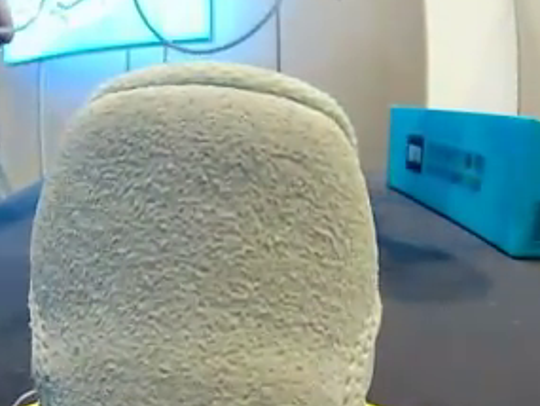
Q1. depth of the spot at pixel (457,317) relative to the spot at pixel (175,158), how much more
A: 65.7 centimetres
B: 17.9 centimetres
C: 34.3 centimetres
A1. B: 17.9 centimetres

